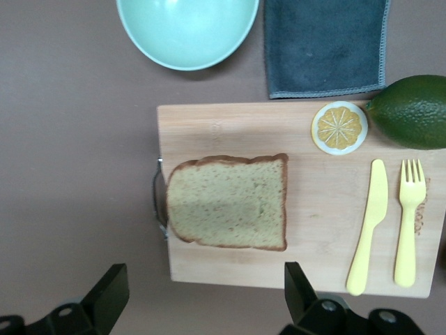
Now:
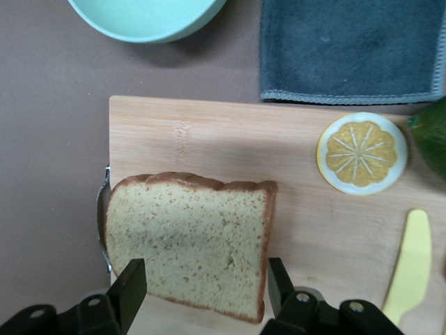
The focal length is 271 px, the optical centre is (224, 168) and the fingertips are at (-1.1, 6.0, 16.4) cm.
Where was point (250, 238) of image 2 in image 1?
[273, 193]
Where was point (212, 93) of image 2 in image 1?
[234, 96]
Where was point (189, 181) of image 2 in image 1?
[228, 160]
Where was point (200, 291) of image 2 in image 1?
[242, 236]
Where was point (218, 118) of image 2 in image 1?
[241, 115]
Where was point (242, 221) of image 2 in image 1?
[268, 182]
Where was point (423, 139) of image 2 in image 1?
[375, 116]
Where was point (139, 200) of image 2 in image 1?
[192, 179]
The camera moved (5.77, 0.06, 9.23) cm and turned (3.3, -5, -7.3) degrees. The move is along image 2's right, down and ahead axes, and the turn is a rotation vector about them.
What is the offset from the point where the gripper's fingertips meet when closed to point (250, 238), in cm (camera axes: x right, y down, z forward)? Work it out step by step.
In image 1: (273, 193)
Lens distortion: small
Corrected for the turn = (273, 193) rotated by (-3.3, 5, 7.3) degrees = (294, 217)
Disparity in x = 294 − 250 = 44 px
Pixels from centre = 294 − 224 = 70 px
Depth = (focal length × move right − pixels from centre × move ahead) ÷ disparity = (271 × 5.77 − 70 × 9.23) ÷ 44 = (1563.67 − 646.1) ÷ 44 = 917.57 ÷ 44 = 20.9 cm
Right of the camera = (x − centre x) × depth ÷ focal length = (250 − 224) × 20.9 ÷ 271 = 2.0 cm
Down from the camera = (y − centre y) × depth ÷ focal length = (238 − 168) × 20.9 ÷ 271 = 5.4 cm
From the fingertips = (right, down, depth) − fingertips = (2.0, 5.4, 20.9) − (-1.1, 6.0, 16.4) = (3.1, -0.6, 4.5) cm
Between the fingers? no
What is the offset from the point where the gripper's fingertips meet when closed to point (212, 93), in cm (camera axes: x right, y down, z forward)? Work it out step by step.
In image 1: (234, 96)
Lens distortion: small
Corrected for the turn = (234, 96) rotated by (-3.3, 5, 7.3) degrees = (266, 115)
Disparity in x = 266 − 212 = 54 px
Pixels from centre = 266 − 224 = 42 px
Depth = (focal length × move right − pixels from centre × move ahead) ÷ disparity = (271 × 5.77 − 42 × 9.23) ÷ 54 = (1563.67 − 387.66) ÷ 54 = 1176.01 ÷ 54 = 21.8 cm
Right of the camera = (x − centre x) × depth ÷ focal length = (212 − 224) × 21.8 ÷ 271 = -1.0 cm
Down from the camera = (y − centre y) × depth ÷ focal length = (93 − 168) × 21.8 ÷ 271 = -6.0 cm
From the fingertips = (right, down, depth) − fingertips = (-1.0, -6.0, 21.8) − (-1.1, 6.0, 16.4) = (0.1, -12.0, 5.4) cm
Between the fingers? no
